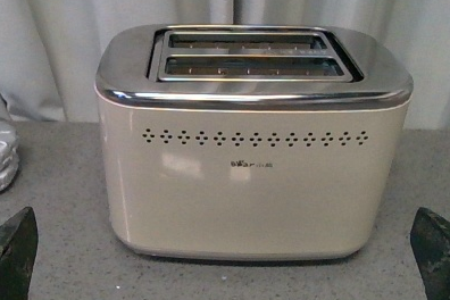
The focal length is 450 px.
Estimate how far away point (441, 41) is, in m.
0.561
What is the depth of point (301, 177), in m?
0.351
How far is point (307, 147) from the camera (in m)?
0.335
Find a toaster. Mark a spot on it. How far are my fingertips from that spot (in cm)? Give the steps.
Where the fingertips would meet: at (213, 219), depth ~ 10.0 cm
Toaster: at (249, 135), depth ~ 32.9 cm
Ahead = object depth - fingertip depth = 32.9 - 10.0 = 22.9 cm
Right of the fingertips ~ 4.4 cm
Down from the fingertips ~ -1.0 cm
Total distance = sqrt(ahead**2 + right**2 + down**2) = sqrt(22.9**2 + 4.4**2 + (-1.0)**2) = 23.3 cm
